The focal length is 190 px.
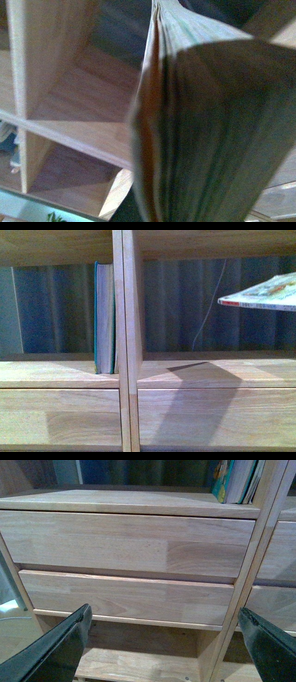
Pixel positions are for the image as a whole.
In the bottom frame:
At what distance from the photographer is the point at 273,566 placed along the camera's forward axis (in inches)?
15.59

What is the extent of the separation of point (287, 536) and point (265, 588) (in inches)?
5.11

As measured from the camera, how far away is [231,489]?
1.198 ft

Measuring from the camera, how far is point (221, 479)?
41.2 centimetres

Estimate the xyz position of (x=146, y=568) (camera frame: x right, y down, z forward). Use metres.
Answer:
(-0.003, -0.011, 0.433)

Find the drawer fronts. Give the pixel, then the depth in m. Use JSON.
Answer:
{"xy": [125, 543], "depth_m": 0.403}

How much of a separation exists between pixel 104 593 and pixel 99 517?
0.20 meters

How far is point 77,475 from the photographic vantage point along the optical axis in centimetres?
72.4

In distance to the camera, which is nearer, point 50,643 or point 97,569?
point 50,643

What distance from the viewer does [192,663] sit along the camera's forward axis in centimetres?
77.9

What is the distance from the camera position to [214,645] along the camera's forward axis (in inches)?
22.92

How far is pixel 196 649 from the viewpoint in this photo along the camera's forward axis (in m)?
0.84

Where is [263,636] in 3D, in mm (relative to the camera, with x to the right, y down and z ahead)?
(52, 28, 82)

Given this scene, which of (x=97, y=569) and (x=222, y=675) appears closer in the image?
(x=97, y=569)

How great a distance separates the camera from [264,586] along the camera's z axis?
1.423 ft

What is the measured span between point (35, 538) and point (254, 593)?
1.745 ft

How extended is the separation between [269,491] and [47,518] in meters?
0.44

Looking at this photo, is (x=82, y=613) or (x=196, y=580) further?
(x=196, y=580)
